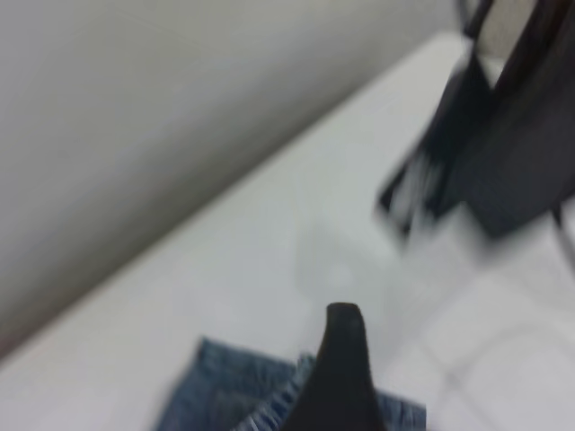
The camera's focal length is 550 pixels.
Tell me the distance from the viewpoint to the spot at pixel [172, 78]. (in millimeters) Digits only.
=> 448
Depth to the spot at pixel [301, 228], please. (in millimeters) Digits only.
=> 476
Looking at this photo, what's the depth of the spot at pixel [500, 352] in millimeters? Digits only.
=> 433
